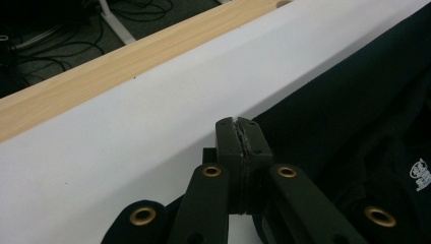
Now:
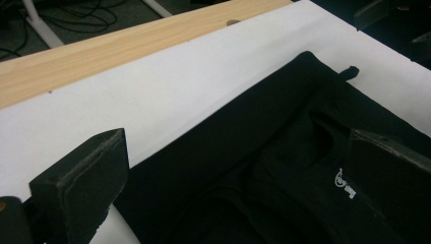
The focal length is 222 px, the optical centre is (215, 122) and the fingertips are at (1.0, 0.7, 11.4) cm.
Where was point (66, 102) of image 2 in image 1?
[146, 85]
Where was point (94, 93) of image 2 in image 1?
[166, 78]
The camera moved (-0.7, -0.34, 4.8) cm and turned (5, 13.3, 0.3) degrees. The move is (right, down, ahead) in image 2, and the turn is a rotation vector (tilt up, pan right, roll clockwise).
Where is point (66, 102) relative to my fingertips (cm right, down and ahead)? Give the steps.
In image 1: (146, 85)
Lens distortion: small
Corrected for the turn = (146, 85) rotated by (-5, -13.3, -0.3) degrees = (85, 102)
Disparity in x = 85 − 66 = 19 px
Pixels from centre = 85 − 215 = -130 px
Depth = (focal length × move right − pixels from centre × move ahead) ÷ disparity = (222 × (-0.7) − (-130) × 4.8) ÷ 19 = (-155.4 − (-624)) ÷ 19 = 468.6 ÷ 19 = 24.7 cm
Right of the camera ≈ -16.8 cm
Down from the camera ≈ -2.3 cm
Offset = (right, down, depth) − fingertips = (-16.8, -2.3, 24.7) − (1.0, 0.7, 11.4) = (-17.8, -3.0, 13.3) cm
If I closed now, would that point be between the fingertips? no
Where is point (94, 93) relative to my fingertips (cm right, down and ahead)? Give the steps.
In image 1: (166, 78)
Lens distortion: small, but the point shifts too little to triangulate reliably
Estimated depth ≈ 25.1 cm
Right of the camera ≈ -13.9 cm
Down from the camera ≈ -3.3 cm
Offset = (right, down, depth) − fingertips = (-13.9, -3.3, 25.1) − (1.0, 0.7, 11.4) = (-14.9, -4.0, 13.7) cm
If I closed now, would that point be between the fingertips? no
